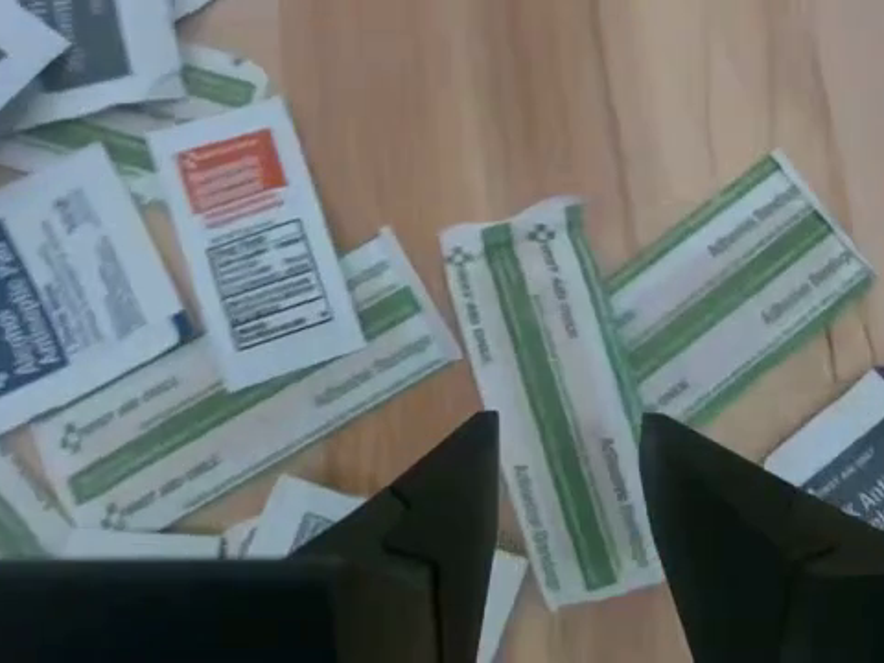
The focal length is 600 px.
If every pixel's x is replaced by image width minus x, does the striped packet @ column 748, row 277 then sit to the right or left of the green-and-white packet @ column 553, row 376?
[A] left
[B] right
[A]
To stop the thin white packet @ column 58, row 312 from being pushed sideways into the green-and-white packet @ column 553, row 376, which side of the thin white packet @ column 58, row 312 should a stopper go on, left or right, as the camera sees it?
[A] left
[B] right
[B]
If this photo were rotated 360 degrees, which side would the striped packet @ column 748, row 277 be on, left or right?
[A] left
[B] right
[B]
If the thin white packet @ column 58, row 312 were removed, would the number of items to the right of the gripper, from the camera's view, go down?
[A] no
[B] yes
[A]
